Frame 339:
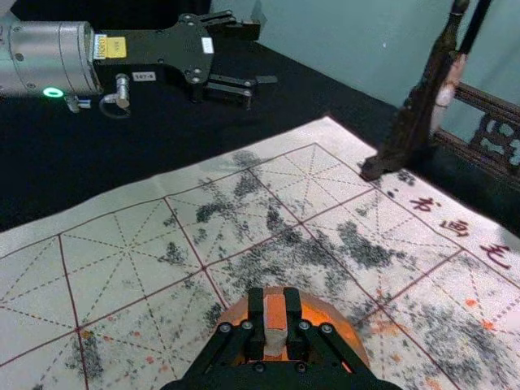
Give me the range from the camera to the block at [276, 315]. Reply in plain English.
The scene depth at the block at [276, 315] is 140 mm.
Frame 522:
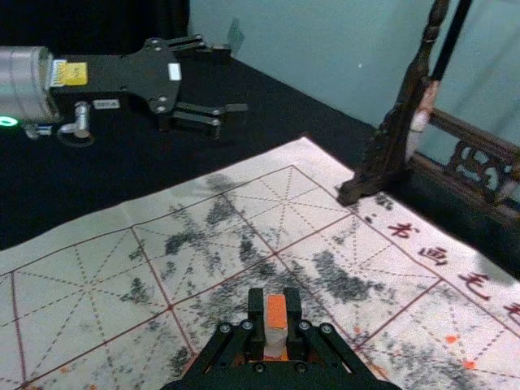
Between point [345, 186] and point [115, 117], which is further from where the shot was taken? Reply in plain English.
Between point [115, 117] and point [345, 186], the more distant from the lens is point [115, 117].
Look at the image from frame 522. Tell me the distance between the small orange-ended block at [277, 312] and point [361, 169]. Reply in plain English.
The Euclidean distance from the small orange-ended block at [277, 312] to point [361, 169] measures 209 mm.
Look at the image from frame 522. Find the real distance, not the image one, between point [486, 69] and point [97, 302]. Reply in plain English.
Between point [486, 69] and point [97, 302], the distance is 426 mm.
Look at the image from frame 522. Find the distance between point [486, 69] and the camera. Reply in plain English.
Seen from the camera, point [486, 69] lies at a depth of 327 mm.
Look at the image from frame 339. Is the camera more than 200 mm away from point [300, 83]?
Yes.
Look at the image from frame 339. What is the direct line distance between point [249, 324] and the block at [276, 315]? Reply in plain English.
The straight-line distance between point [249, 324] and the block at [276, 315] is 13 mm.
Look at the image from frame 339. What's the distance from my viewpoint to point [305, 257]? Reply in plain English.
The z-distance from the camera to point [305, 257] is 271 mm.
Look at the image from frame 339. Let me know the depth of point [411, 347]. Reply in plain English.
Point [411, 347] sits 214 mm from the camera.
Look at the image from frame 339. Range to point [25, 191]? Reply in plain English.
The range from the camera to point [25, 191] is 330 mm.
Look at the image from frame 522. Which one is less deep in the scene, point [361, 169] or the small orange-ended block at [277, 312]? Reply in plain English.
Between point [361, 169] and the small orange-ended block at [277, 312], the lens is nearest to the small orange-ended block at [277, 312].
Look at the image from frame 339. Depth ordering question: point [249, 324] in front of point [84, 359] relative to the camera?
Yes.
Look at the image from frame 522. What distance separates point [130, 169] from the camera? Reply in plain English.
From the lens, point [130, 169] is about 377 mm away.
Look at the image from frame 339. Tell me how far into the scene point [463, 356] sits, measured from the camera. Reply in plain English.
The distance between the lens and point [463, 356] is 208 mm.
